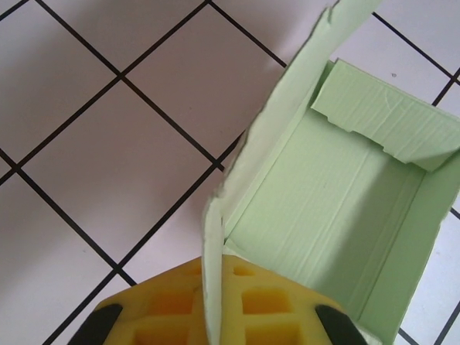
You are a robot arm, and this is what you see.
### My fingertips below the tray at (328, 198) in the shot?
yes

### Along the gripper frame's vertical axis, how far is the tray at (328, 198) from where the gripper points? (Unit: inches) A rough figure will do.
down by 2 in

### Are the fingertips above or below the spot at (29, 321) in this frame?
above

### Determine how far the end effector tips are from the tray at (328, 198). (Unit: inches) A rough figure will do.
6 in

